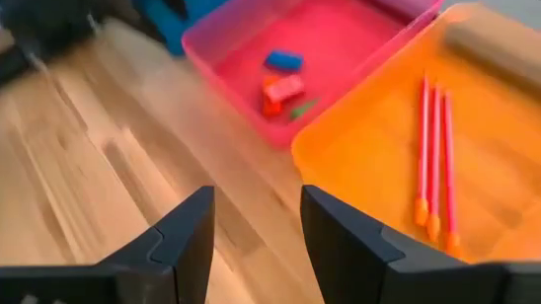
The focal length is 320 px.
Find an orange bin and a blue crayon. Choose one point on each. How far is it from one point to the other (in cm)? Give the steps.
Orange bin: at (355, 148), depth ~ 35.6 cm
Blue crayon: at (285, 60), depth ~ 42.1 cm
Gap across the image ~ 13.3 cm
Depth gap = 42.1 - 35.6 = 6.5 cm
Distance = sqrt(gap across the image**2 + depth gap**2) = sqrt(13.3**2 + 6.5**2) = 14.8 cm
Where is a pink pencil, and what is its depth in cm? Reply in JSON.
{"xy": [436, 118], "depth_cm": 34.6}
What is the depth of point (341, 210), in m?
0.084
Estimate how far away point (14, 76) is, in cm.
52.4
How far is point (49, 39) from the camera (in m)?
0.517
